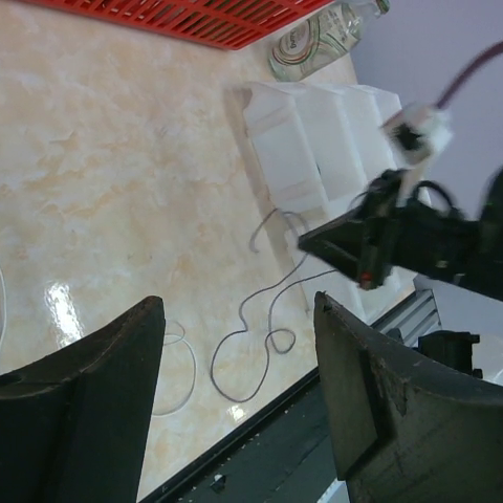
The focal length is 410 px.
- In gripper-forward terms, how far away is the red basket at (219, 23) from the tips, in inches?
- 15.4 inches.
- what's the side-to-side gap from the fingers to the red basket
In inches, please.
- Left by 0.8 inches.
